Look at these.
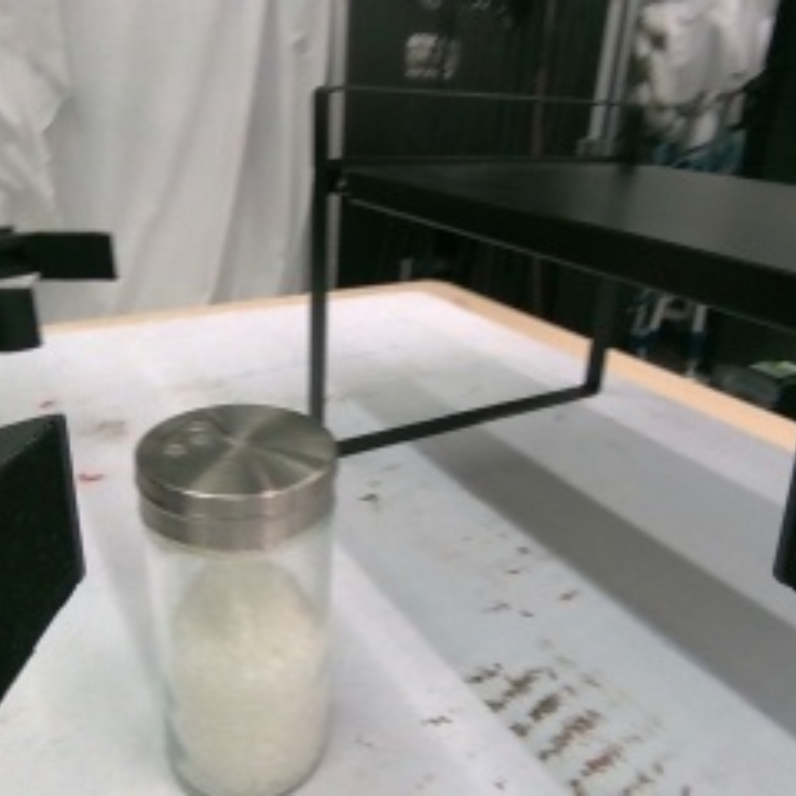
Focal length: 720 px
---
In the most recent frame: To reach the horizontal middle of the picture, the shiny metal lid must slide right.
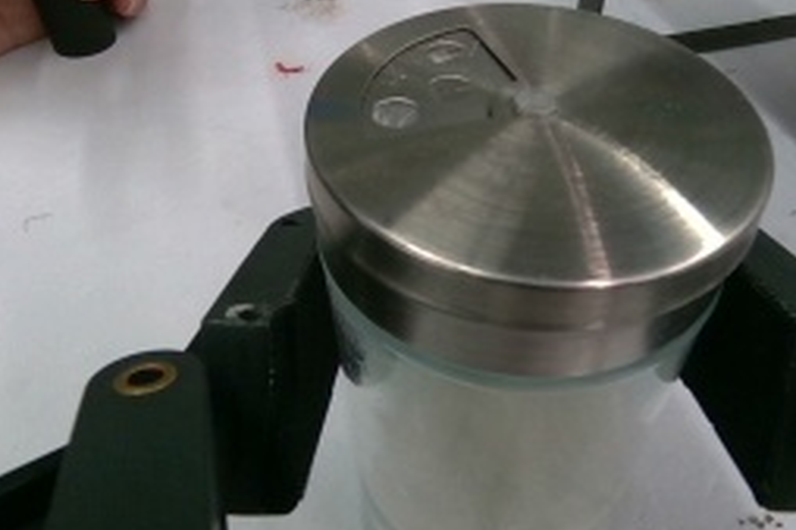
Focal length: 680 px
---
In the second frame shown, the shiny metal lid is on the right.
